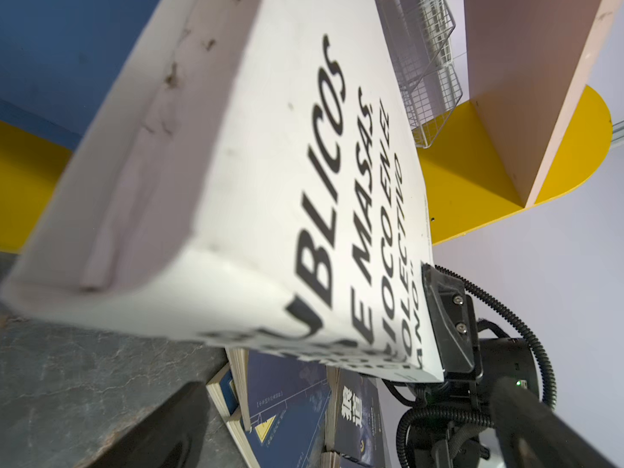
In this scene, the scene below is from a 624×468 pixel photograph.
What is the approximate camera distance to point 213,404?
32.7 centimetres

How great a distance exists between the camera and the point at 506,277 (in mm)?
693

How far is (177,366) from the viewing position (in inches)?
12.18

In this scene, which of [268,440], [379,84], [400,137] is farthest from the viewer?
[268,440]

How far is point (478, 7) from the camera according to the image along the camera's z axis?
28.3 cm

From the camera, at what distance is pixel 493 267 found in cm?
71.4

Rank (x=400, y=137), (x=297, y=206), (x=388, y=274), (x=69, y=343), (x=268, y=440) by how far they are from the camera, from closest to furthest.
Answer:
(x=297, y=206), (x=388, y=274), (x=400, y=137), (x=69, y=343), (x=268, y=440)

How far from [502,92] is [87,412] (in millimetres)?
479

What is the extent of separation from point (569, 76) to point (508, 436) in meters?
0.22

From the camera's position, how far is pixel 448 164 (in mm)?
454

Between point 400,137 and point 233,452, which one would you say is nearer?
point 400,137

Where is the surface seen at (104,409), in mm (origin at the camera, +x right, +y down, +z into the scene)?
(-162, 130, 248)

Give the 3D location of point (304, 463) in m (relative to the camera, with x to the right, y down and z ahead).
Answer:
(-0.008, 0.282, 0.381)

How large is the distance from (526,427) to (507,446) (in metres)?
0.01

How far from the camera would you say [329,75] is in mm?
83

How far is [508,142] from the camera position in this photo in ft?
1.13

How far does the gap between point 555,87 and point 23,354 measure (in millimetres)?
423

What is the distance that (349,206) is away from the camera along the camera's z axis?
0.268ft

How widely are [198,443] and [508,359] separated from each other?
0.27m

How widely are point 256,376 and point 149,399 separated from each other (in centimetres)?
10.4

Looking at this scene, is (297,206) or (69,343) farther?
(69,343)

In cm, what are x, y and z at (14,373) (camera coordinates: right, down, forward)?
(-19.7, 8.7, 21.7)

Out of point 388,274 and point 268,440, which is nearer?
point 388,274
